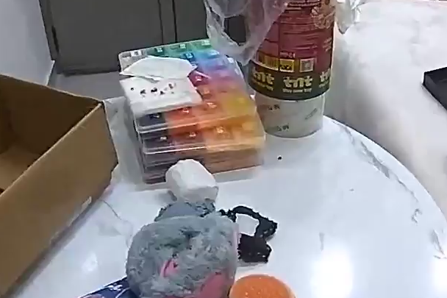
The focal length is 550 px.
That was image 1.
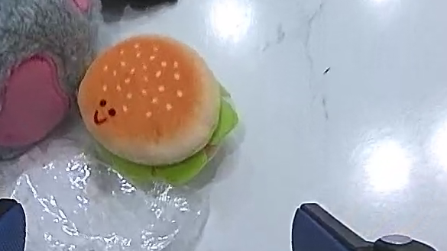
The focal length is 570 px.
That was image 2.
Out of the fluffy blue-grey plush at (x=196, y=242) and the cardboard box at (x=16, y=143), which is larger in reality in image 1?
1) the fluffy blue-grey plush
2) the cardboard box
2) the cardboard box

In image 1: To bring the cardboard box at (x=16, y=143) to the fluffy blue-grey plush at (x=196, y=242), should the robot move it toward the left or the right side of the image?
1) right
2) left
1) right

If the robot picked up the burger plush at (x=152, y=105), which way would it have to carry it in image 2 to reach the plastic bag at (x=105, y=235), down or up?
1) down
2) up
1) down

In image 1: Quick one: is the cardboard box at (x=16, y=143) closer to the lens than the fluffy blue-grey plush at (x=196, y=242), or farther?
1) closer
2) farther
2) farther

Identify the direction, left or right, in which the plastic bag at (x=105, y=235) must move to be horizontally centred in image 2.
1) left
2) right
2) right

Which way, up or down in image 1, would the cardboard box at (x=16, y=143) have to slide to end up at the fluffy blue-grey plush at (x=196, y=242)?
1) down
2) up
1) down

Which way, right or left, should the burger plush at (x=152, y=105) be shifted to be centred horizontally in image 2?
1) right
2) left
1) right

